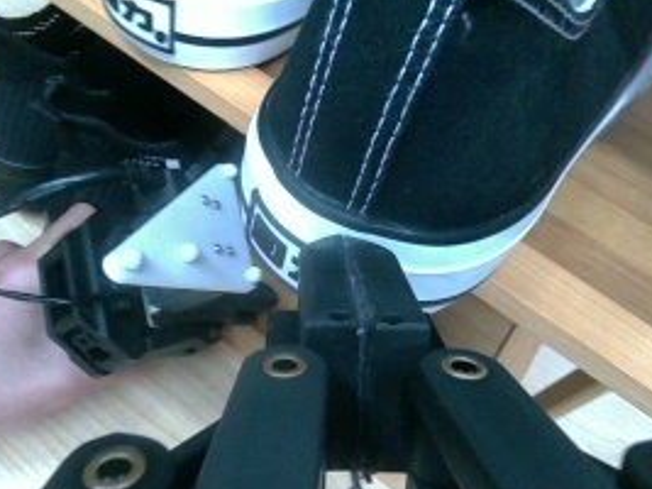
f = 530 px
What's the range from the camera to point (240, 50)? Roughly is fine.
Its depth is about 17 cm.

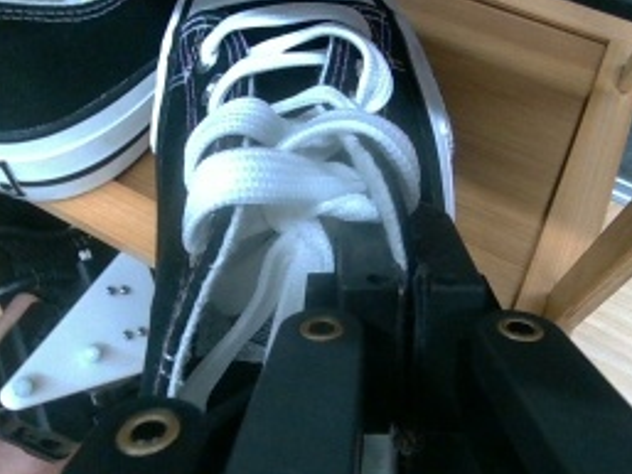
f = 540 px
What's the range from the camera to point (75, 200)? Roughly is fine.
Its depth is about 20 cm.

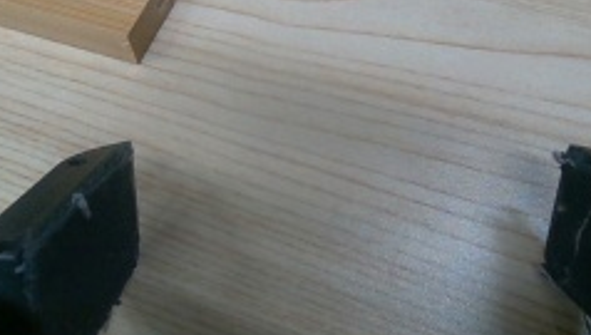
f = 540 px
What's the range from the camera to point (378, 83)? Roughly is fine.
Its depth is about 12 cm.

